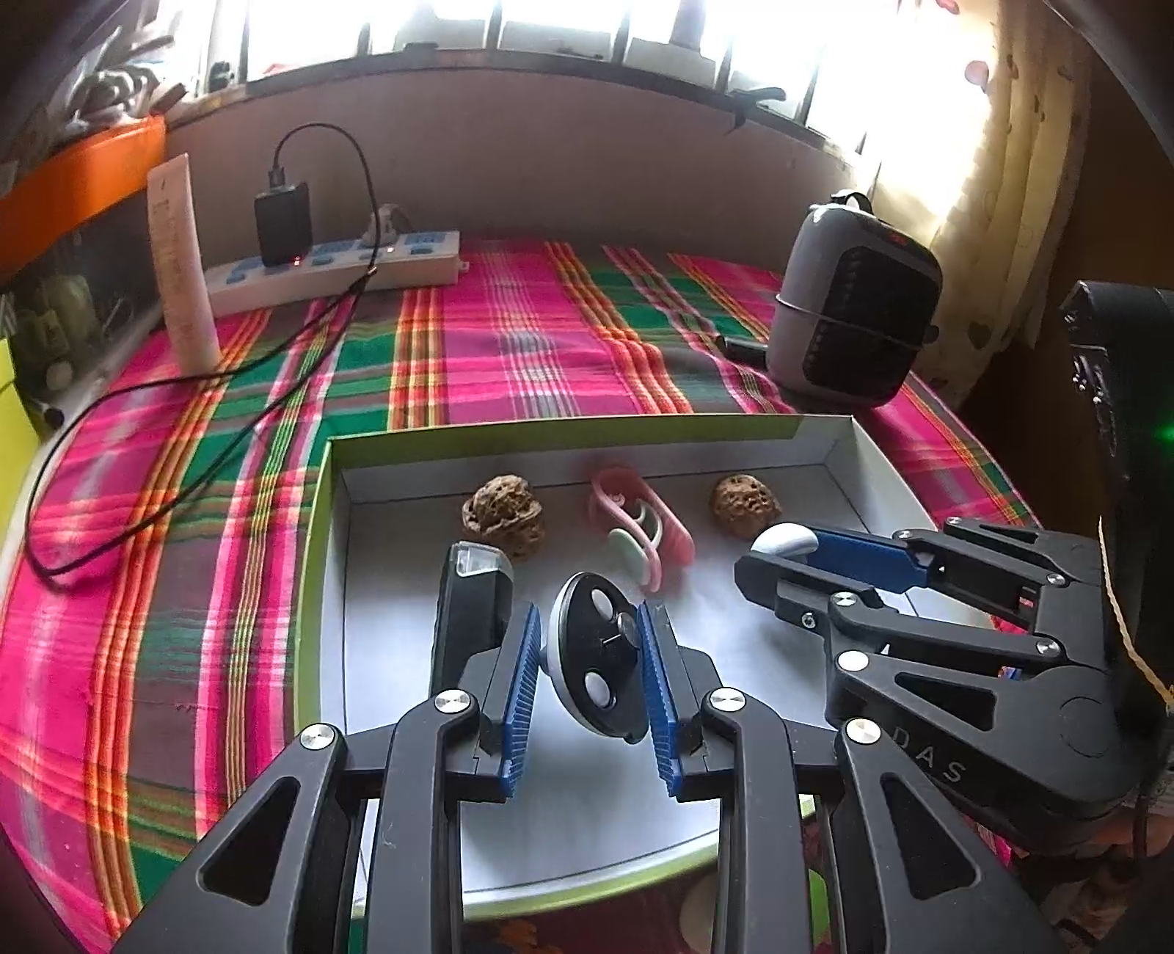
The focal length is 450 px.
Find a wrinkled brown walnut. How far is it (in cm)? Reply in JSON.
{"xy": [505, 514], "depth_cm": 13.9}
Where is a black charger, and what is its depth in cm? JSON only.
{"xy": [283, 221], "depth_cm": 24.6}
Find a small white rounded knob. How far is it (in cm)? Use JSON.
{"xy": [784, 540], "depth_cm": 14.7}
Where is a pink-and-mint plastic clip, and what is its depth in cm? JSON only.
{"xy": [640, 525], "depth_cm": 16.1}
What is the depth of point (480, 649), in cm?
11.0
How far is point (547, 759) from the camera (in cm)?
11.5
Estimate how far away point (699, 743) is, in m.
0.071
